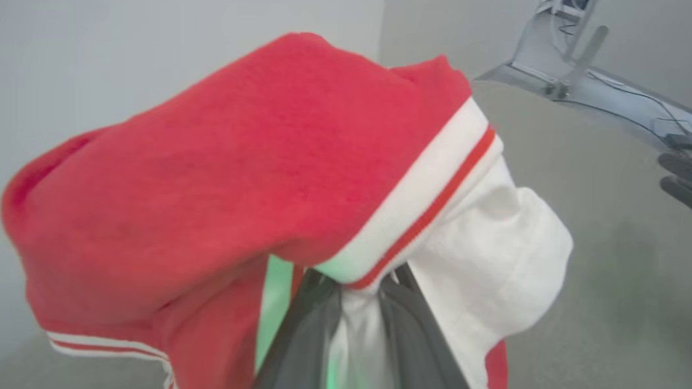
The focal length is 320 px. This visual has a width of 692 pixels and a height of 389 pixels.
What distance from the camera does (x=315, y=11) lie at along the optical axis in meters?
0.42

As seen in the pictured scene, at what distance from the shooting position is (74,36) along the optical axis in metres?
0.29

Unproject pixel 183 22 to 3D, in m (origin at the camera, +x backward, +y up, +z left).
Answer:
(-0.335, 0.178, 0.167)

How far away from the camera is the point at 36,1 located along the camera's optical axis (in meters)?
0.26

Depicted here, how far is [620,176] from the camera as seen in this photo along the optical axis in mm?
431

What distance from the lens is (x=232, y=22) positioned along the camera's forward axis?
1.203 feet

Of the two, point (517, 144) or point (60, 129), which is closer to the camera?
point (60, 129)

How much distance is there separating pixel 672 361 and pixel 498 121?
0.38 m

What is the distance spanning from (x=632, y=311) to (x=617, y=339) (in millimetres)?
41

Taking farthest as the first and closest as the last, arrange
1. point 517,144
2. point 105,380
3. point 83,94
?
point 517,144
point 83,94
point 105,380

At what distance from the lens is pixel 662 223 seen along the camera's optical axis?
0.37 metres

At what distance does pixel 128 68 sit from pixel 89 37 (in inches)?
1.61

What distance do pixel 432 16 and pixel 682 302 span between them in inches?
21.90

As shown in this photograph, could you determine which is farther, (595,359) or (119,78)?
(119,78)

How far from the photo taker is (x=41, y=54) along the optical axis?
278mm

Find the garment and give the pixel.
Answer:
[238, 172]

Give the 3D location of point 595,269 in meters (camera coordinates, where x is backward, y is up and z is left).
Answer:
(-0.315, -0.077, -0.254)

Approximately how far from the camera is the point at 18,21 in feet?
0.84
